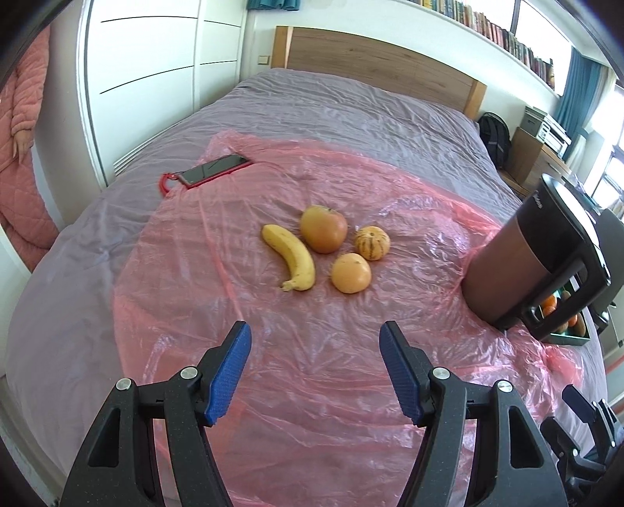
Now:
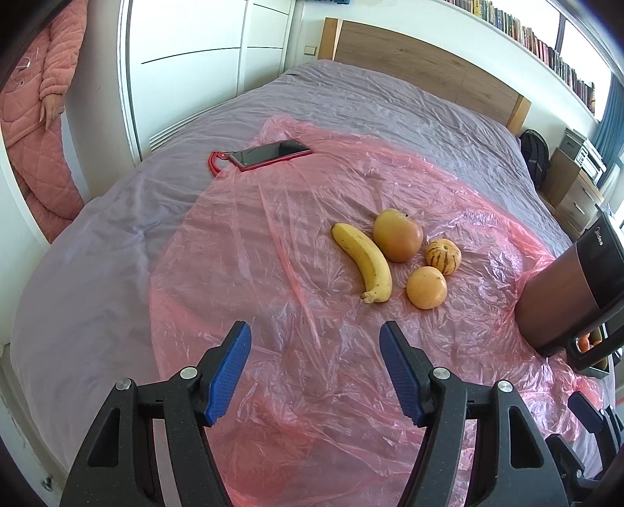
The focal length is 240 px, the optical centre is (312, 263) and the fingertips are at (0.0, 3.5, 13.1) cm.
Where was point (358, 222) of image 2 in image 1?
[286, 221]
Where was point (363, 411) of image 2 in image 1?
[284, 386]
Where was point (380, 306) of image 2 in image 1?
[303, 294]
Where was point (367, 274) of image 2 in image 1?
[291, 267]
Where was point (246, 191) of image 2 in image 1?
[189, 207]
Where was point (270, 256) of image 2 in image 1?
[206, 260]
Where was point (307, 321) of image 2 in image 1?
[235, 311]
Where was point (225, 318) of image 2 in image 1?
[170, 314]
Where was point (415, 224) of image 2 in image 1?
[338, 216]
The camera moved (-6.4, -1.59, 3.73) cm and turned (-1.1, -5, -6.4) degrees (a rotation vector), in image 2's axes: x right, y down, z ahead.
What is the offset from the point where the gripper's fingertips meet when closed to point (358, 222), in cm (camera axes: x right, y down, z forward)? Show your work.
Match in image 1: (286, 221)
Lens distortion: small
Without the rotation = (286, 221) rotated by (1.1, 5, 6.4) degrees = (312, 215)
Disparity in x = 312 - 358 = -46 px
Pixels from centre = 312 - 312 = 0 px
Depth = (focal length · move right - pixels from centre · move ahead) / disparity = (240 · (-6.4) - 0 · 3.73) / (-46) = (-1536 - 0) / (-46) = -1536 / (-46) = 33.4 cm
Right of the camera ≈ 6.5 cm
Down from the camera ≈ -5.9 cm
From the fingertips = (right, down, depth) - fingertips = (6.5, -5.9, 33.4) - (0.0, 3.5, 13.1) = (6.5, -9.4, 20.3) cm
Is that point where the fingertips would close? no
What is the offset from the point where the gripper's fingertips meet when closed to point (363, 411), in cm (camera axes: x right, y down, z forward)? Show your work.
Match in image 1: (284, 386)
Lens distortion: too large to triangulate
Depth ≈ 17.4 cm
Right of the camera ≈ 4.4 cm
Down from the camera ≈ 12.7 cm
From the fingertips = (right, down, depth) - fingertips = (4.4, 12.7, 17.4) - (0.0, 3.5, 13.1) = (4.4, 9.2, 4.3) cm
Is that point where the fingertips would close? no
